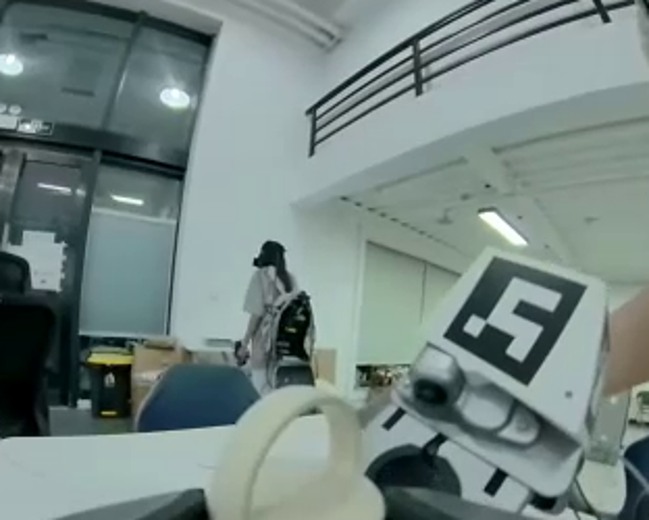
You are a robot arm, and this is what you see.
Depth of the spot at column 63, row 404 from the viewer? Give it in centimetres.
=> Approximately 209.3 cm.
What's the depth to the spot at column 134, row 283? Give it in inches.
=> Approximately 107.9 in.
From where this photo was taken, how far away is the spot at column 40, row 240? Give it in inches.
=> Approximately 88.5 in.
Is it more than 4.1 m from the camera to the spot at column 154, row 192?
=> No.
